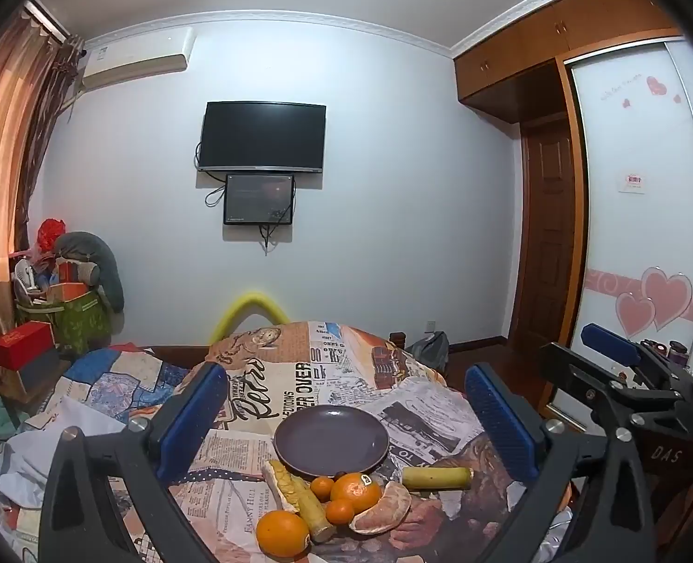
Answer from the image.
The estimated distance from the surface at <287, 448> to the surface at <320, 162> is 1.51 m.
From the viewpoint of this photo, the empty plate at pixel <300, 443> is 0.43 m away.
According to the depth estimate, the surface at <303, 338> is 0.87 m from the camera.
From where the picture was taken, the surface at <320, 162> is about 1.56 m away.
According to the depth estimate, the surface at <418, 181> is 1.83 m from the camera.
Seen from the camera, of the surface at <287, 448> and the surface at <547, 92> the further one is the surface at <547, 92>.
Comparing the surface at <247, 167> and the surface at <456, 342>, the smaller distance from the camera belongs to the surface at <247, 167>.
